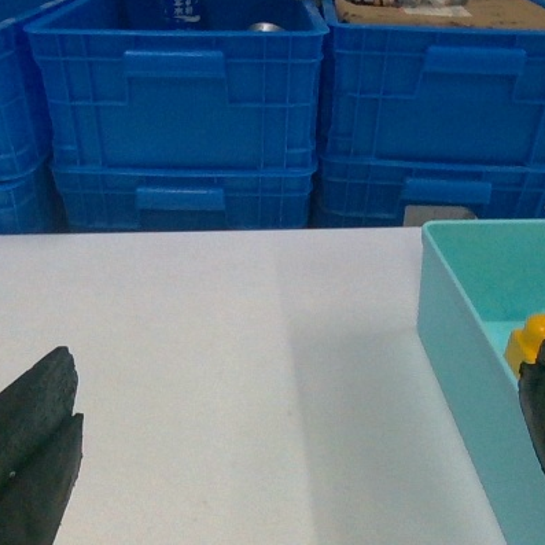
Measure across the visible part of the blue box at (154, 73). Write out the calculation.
Real size ≈ 29.1 cm
Opposite edges: (42, 72), (317, 75)
Size in pixels = √((317 − 42)² + (75 − 72)²) = 275 px
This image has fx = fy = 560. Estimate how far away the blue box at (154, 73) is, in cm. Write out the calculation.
Distance = focal length × real size / size in pixels = 560 × 29.1 / 275 = 59.3 cm
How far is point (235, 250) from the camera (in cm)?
59.1
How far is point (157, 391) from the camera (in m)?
0.422
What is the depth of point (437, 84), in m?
0.625
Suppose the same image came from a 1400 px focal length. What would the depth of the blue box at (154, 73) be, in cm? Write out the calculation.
Distance = focal length × real size / size in pixels = 1400 × 29.1 / 275 = 148.1 cm
